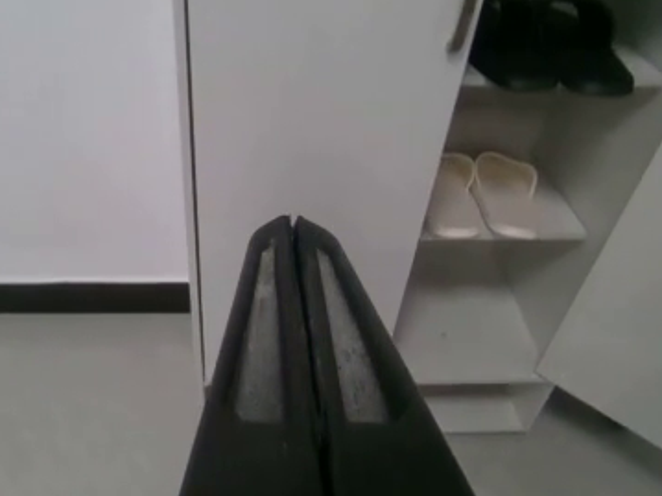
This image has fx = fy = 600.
depth of the closed door @ [319, 111] (centimetres) = 50.6
depth of the spot at pixel [32, 170] (centimetres) = 77.2
depth of the spot at pixel [458, 371] (centimetres) = 81.1
depth of the spot at pixel [126, 227] (centimetres) = 85.5
